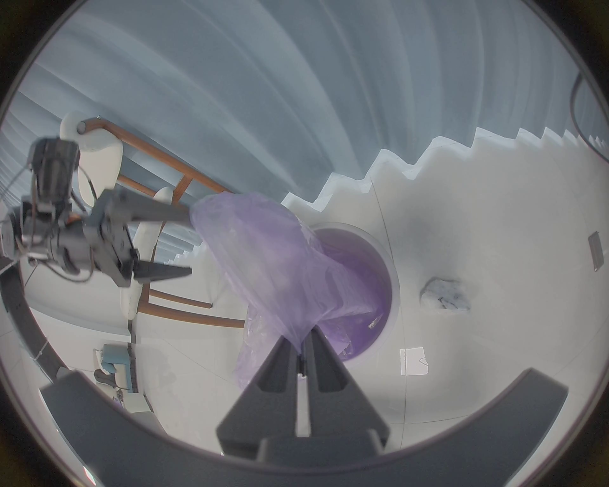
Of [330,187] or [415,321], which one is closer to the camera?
[415,321]

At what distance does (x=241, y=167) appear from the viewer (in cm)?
48.2

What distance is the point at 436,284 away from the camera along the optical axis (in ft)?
1.026

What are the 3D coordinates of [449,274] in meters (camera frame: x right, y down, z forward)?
(0.350, 0.071, 0.310)

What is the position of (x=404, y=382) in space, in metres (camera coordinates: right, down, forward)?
(0.237, 0.325, 0.275)

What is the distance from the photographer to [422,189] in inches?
15.85

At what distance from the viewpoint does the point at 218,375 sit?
0.568 metres

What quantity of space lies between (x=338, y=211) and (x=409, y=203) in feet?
0.746

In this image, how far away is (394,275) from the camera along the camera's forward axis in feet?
0.617

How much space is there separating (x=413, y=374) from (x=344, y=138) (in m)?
0.611

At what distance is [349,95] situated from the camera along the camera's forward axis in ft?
0.949

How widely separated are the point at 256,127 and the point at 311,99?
0.139 m

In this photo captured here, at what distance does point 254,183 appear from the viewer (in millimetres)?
546

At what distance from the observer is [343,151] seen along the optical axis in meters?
0.434

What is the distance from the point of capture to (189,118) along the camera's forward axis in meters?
0.300

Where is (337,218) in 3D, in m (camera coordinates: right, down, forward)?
(0.111, -0.086, 0.539)

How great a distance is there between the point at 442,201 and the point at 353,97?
0.355 m

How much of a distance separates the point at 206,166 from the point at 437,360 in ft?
2.559

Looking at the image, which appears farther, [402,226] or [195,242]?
[195,242]

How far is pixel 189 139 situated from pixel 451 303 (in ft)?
2.384

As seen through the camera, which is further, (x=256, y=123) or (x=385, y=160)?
(x=385, y=160)

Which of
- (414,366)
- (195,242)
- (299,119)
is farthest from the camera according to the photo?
(195,242)

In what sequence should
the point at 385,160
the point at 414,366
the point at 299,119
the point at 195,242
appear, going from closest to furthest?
the point at 414,366, the point at 299,119, the point at 385,160, the point at 195,242
